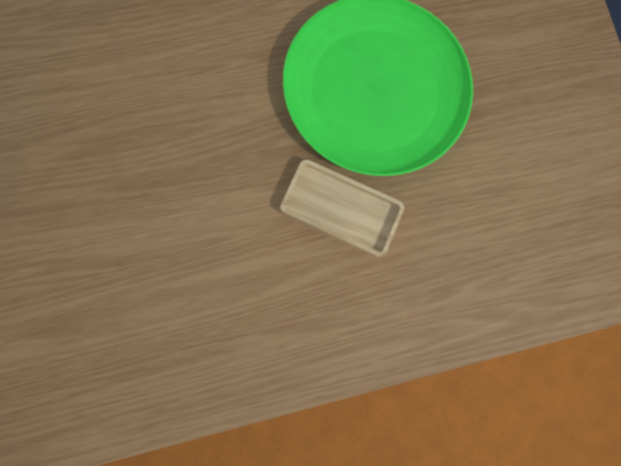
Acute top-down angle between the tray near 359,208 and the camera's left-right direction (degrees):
24 deg
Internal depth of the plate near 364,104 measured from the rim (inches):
0.6 inches
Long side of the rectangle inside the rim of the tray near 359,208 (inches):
4.0 inches
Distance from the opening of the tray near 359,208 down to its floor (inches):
0.3 inches
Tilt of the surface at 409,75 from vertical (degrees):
90 deg
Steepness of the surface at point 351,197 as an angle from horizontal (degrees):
0 deg
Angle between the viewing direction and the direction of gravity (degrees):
9 deg
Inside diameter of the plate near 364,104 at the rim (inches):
7.2 inches
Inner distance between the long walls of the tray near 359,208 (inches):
1.9 inches
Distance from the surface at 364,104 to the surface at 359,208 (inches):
4.2 inches
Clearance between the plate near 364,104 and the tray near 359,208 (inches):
0.3 inches
